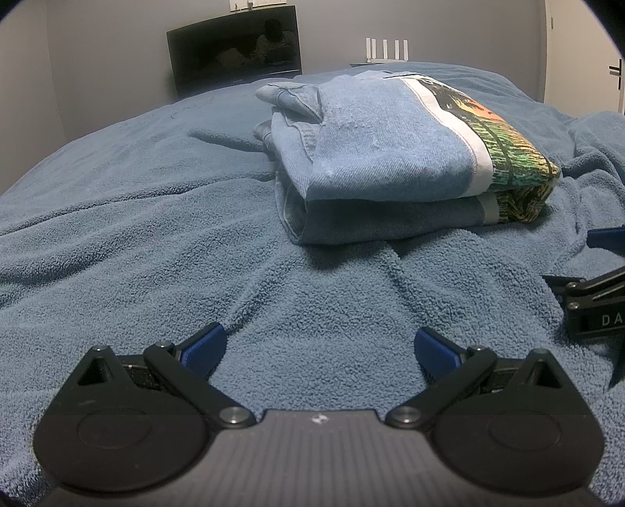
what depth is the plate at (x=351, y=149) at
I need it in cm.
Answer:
No plate in view
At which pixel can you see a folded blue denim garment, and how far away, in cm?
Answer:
(x=391, y=156), 17.4 centimetres
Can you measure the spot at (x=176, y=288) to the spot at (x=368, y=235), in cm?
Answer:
Around 12.9 centimetres
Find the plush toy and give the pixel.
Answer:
Can't see any plush toy
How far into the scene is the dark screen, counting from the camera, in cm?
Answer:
Around 134.1 centimetres
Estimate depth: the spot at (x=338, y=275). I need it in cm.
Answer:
Around 17.2 centimetres
